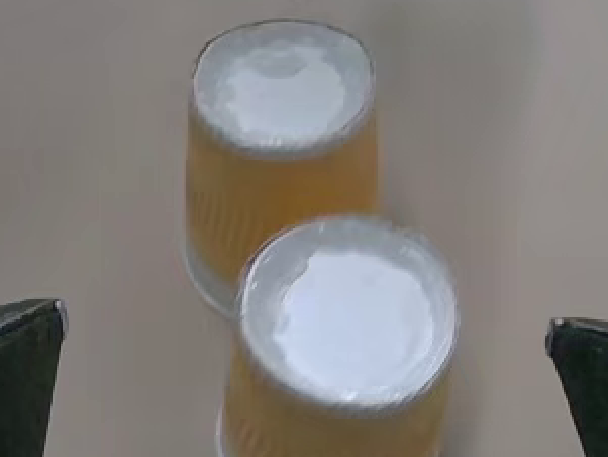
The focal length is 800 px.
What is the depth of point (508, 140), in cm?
32.0
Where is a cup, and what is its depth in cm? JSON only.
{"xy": [283, 152], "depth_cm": 21.2}
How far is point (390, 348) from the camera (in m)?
0.175
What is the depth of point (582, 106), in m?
0.330
